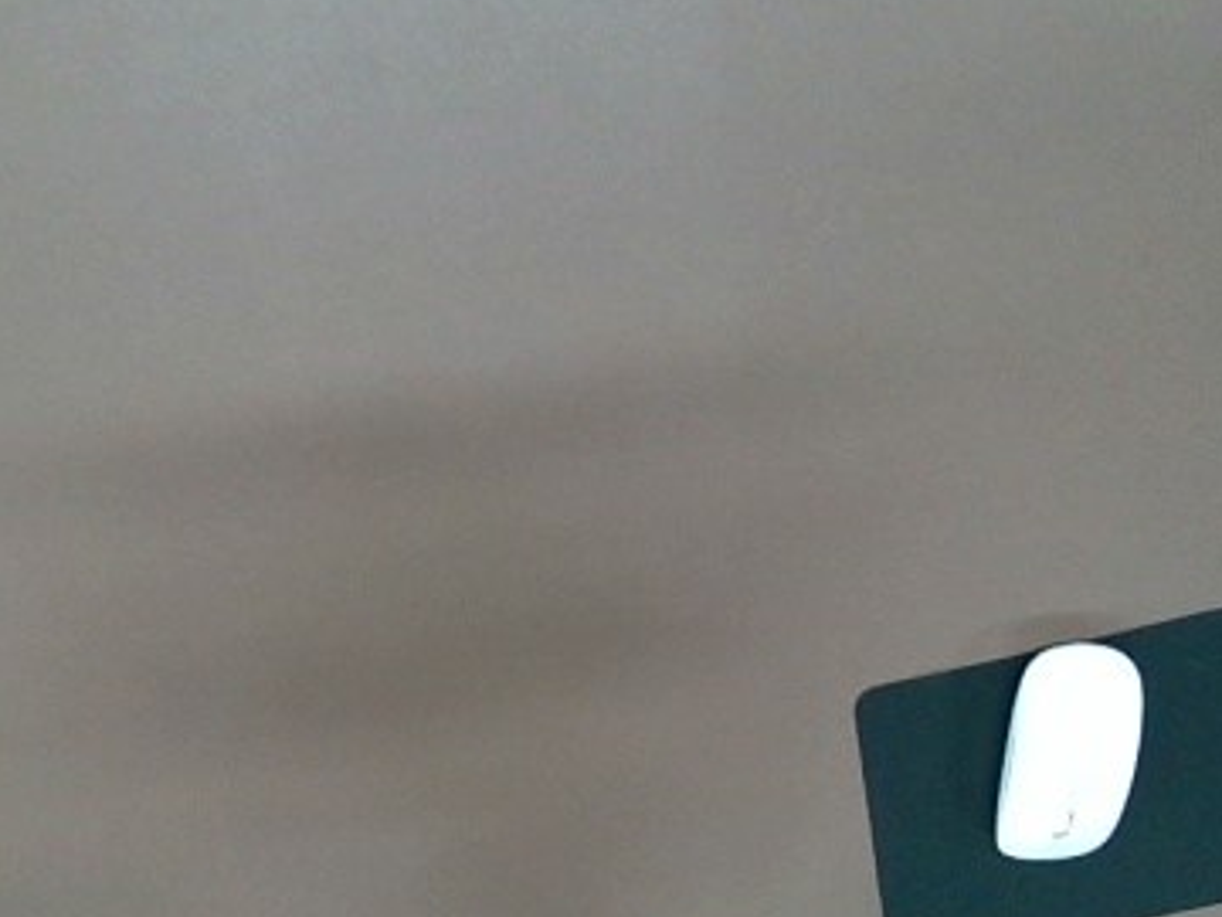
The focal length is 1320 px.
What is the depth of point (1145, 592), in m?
0.59
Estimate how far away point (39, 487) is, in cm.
56.4
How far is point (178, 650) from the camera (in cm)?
59.4
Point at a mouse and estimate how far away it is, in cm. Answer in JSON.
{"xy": [1081, 694], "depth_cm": 58.9}
